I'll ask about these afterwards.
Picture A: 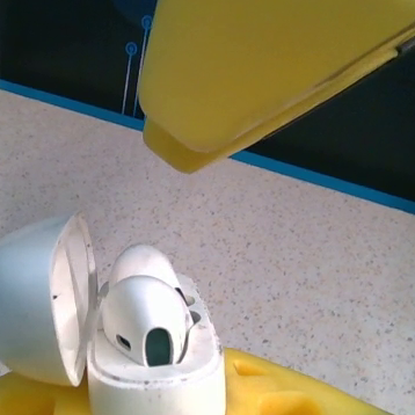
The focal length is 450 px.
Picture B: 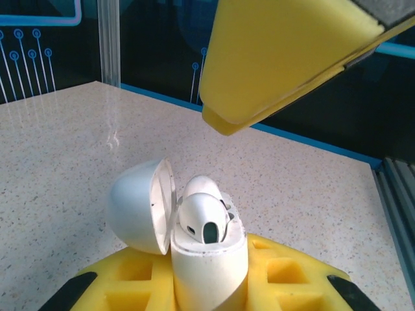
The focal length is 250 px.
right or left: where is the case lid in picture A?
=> Left.
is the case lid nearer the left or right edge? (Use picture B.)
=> Left.
